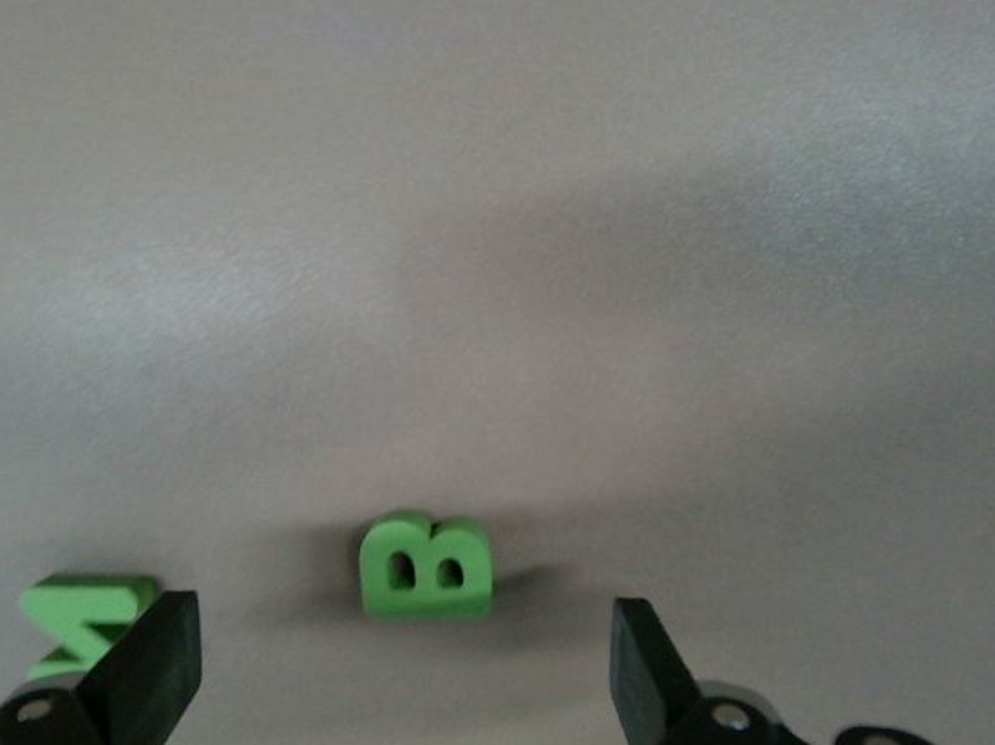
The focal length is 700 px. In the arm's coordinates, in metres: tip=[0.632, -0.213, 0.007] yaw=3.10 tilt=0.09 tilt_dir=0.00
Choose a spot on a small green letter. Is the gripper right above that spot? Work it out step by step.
Small green letter: pixel (422, 566)
Where the gripper would land: (410, 619)
Offset right in the image: about 0.003 m
Offset up in the image: about 0.013 m
Image right, in the arm's axes = (cos(yaw), sin(yaw)) = (cos(3.10), sin(3.10)) = (-0.999, 0.042)
Image up, in the arm's axes = (-sin(yaw), cos(yaw)) = (-0.042, -0.999)
Move = offset right * image right + offset up * image up = 0.003 * (-0.999, 0.042) + 0.013 * (-0.042, -0.999) = (-0.004, -0.013) m
New position = tip + move = (0.632, -0.213) + (-0.004, -0.013) = (0.628, -0.226) m
Distance to move = sqrt((-0.004)^2 + (-0.013)^2) = 0.014 m
Lined up (within 0.02 m)? 0.014 < 0.02, so yes
